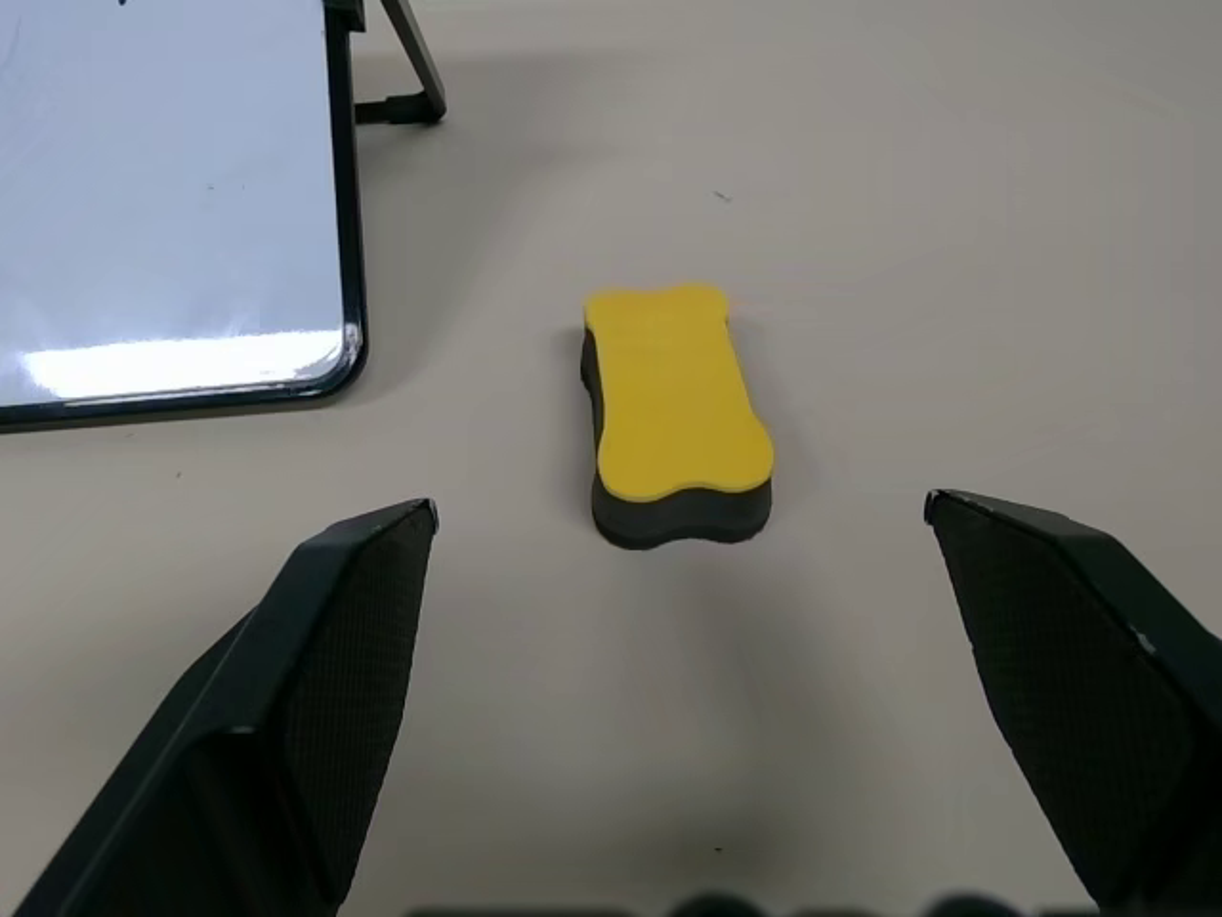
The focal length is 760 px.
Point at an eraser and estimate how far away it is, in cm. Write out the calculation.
Location: (674, 409)
Opposite edges: (594, 423), (754, 409)
Size in pixels = √((754 − 594)² + (423 − 409)²) = 161 px
True size ≈ 3.4 cm
Distance = focal length × true size / size in pixels = 760 × 3.4 / 161 = 16.0 cm
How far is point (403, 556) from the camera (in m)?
0.090
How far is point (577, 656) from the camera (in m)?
0.147
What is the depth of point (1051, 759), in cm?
7.5
